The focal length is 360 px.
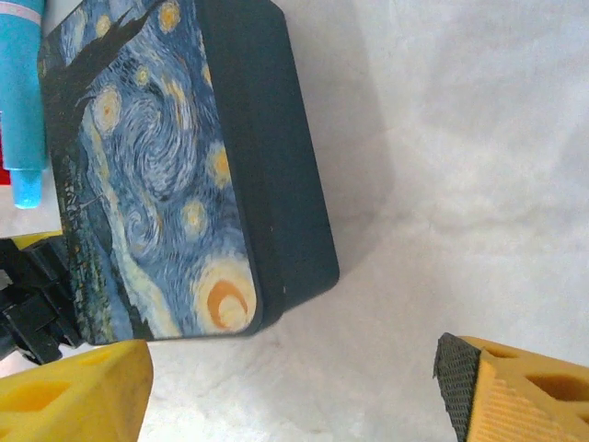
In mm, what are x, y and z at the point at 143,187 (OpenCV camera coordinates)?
(-66, -16, 163)

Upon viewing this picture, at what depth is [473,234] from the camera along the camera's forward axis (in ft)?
0.535

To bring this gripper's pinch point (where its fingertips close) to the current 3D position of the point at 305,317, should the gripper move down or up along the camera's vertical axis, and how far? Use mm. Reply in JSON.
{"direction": "down", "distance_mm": 20}

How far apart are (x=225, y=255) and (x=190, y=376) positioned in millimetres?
166

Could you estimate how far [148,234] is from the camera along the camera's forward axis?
6.39 inches

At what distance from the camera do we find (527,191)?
0.152m

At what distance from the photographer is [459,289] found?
16.7 cm

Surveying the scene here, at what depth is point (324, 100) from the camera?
197mm

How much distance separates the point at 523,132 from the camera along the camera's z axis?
15.1 centimetres

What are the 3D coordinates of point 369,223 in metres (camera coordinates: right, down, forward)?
(0.041, 0.001, 0.188)

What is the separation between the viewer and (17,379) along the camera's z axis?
0.232ft

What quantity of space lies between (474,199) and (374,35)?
3.74 inches

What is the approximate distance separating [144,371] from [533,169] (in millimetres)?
162

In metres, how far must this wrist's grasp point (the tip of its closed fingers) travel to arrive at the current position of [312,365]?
0.127

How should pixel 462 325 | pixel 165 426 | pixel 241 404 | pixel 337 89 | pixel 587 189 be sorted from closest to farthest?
pixel 587 189
pixel 462 325
pixel 337 89
pixel 241 404
pixel 165 426

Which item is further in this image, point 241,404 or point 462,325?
point 241,404

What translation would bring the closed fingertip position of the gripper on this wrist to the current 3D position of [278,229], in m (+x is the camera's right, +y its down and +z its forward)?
(-0.006, -0.032, 0.059)

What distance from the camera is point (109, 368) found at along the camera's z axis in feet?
0.244

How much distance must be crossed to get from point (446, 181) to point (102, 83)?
171 millimetres

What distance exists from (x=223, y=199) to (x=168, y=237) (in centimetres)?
3.5

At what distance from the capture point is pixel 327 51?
19.4 cm

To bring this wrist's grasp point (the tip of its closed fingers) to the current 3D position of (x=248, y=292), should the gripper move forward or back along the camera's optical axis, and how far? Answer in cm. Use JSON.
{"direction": "forward", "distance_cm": 4.2}

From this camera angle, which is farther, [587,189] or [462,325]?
[462,325]

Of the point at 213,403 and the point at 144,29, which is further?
the point at 213,403

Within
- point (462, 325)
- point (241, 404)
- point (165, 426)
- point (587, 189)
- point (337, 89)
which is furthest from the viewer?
point (165, 426)

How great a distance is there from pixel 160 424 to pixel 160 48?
271 millimetres

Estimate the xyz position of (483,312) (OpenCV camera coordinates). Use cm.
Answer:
(8.8, 4.1, 16.3)
